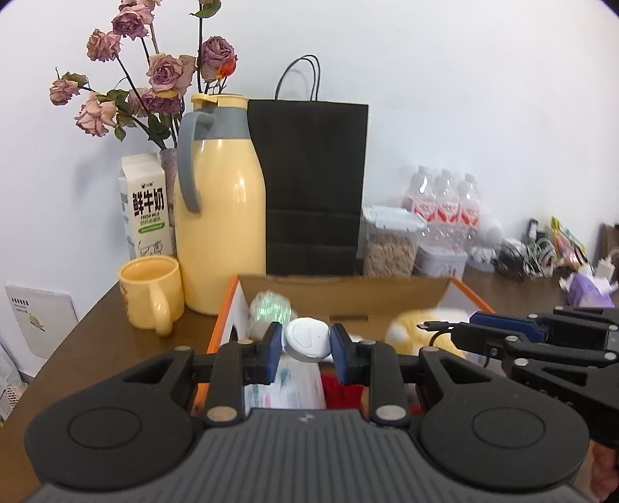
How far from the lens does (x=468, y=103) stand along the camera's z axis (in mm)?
541

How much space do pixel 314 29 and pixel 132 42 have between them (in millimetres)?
426

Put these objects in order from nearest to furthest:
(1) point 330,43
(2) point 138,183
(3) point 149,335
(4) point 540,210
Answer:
(3) point 149,335 → (2) point 138,183 → (1) point 330,43 → (4) point 540,210

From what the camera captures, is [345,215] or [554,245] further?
[554,245]

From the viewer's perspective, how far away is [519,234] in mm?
675

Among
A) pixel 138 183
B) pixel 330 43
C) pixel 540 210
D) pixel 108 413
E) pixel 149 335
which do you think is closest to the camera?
pixel 108 413

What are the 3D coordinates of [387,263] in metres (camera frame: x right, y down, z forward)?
(0.151, 0.008, 0.533)

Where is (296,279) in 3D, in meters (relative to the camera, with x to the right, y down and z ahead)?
(-0.015, 0.028, 0.393)

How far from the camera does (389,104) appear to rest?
54.6 centimetres

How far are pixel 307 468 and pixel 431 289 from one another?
16.38 inches

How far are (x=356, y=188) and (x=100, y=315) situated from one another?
48.8 centimetres

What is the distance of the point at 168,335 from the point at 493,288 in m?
0.626

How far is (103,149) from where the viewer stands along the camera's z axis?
0.534m

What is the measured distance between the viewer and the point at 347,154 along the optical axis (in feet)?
1.552

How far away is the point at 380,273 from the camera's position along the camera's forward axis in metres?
0.546

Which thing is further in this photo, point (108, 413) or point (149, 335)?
point (149, 335)

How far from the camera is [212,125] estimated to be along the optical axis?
33.4cm

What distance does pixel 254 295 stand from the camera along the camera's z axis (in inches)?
15.44

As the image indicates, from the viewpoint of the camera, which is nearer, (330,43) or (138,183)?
(138,183)

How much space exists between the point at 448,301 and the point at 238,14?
700 millimetres

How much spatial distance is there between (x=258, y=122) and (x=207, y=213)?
21.6cm

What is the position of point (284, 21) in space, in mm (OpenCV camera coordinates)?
(-50, -508, 461)

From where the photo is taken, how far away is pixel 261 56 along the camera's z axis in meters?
0.492
